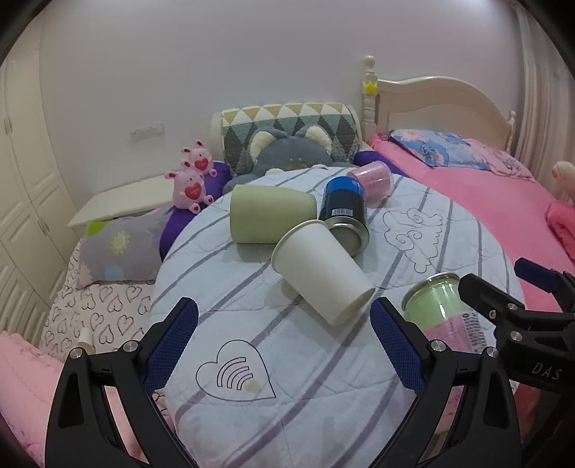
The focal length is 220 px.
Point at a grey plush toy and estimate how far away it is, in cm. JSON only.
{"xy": [274, 152], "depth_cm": 88.1}
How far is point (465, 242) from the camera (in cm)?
26.5
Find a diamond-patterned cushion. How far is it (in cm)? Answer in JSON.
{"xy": [334, 117], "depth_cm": 96.3}
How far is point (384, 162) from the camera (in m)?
0.882
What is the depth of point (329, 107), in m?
0.983
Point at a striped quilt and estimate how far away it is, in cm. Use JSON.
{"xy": [266, 386], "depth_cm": 15.5}
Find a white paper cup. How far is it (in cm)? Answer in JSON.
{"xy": [310, 259], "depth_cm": 19.5}
